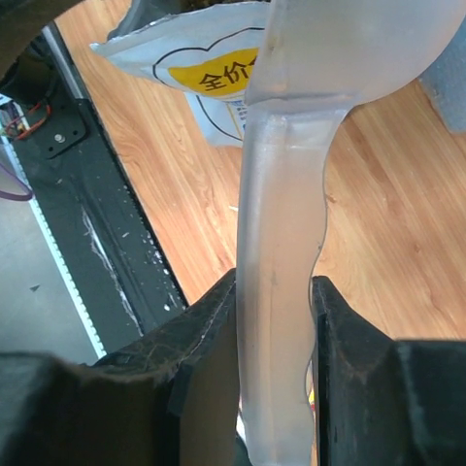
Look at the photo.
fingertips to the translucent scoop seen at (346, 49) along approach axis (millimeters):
30
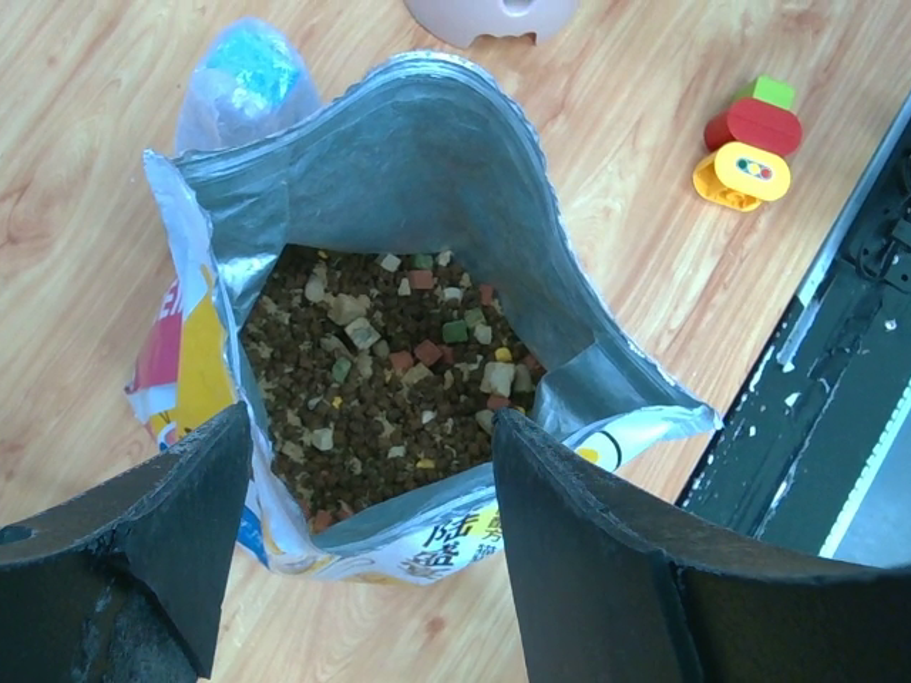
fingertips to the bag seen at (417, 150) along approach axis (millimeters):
163
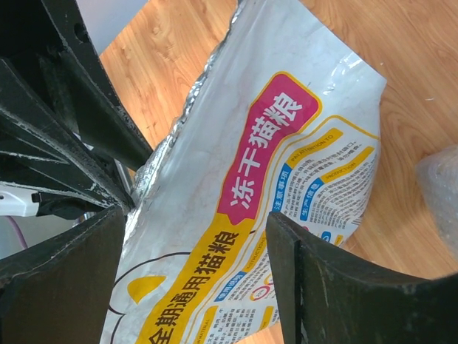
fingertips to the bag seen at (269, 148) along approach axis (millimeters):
43
